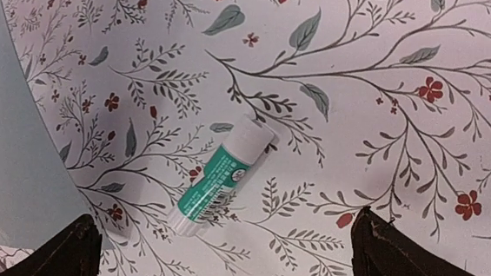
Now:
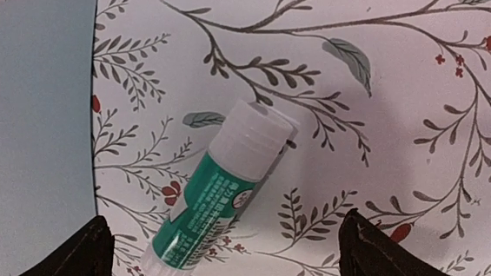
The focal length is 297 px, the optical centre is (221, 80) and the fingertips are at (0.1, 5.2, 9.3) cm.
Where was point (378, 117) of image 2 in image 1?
[331, 136]
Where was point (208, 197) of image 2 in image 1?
[217, 170]
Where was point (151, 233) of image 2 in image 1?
[176, 202]
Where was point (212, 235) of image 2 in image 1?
[216, 197]
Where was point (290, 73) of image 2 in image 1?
[278, 103]
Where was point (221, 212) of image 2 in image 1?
[224, 181]
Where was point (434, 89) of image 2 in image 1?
[373, 121]
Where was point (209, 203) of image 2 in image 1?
[217, 174]
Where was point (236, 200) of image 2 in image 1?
[234, 174]
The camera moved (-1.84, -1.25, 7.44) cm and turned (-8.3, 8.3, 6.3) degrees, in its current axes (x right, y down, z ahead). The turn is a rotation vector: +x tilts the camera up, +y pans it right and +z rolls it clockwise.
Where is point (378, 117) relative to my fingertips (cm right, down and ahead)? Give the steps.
Match in image 1: (331, 136)
Lens distortion: large, but it mostly cancels out here
Corrected for the turn = (331, 136) rotated by (8.3, -8.3, -6.3) degrees = (286, 82)
Parallax in x = 286 - 378 = -92 px
Pixels from centre = 286 - 221 = 65 px
Depth = (focal length · move right - pixels from centre · move ahead) / parallax = (297 · (-1.84) - 65 · 7.44) / (-92) = (-546.48 - 483.6) / (-92) = -1030.08 / (-92) = 11.2 cm
Right of the camera ≈ 6.6 cm
Down from the camera ≈ 1.6 cm
Offset = (right, down, depth) - fingertips = (6.6, 1.6, 11.2) - (0.1, 5.2, 9.3) = (6.5, -3.6, 1.9) cm
Between the fingers? no
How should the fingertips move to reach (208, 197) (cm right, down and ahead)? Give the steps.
Match in image 1: (217, 170)
Lens distortion: small
Corrected for the turn = (217, 170) rotated by (8.3, -8.3, -6.3) degrees = (182, 128)
Parallax in y = 128 - 197 = -69 px
Pixels from centre = 128 - 80 = 48 px
Depth = (focal length · move down - pixels from centre · move ahead) / parallax = (297 · (-1.25) - 48 · 7.44) / (-69) = (-371.25 - 357.12) / (-69) = -728.37 / (-69) = 10.6 cm
Right of the camera ≈ -0.5 cm
Down from the camera ≈ 4.4 cm
Offset = (right, down, depth) - fingertips = (-0.5, 4.4, 10.6) - (0.1, 5.2, 9.3) = (-0.6, -0.8, 1.3) cm
Between the fingers? maybe
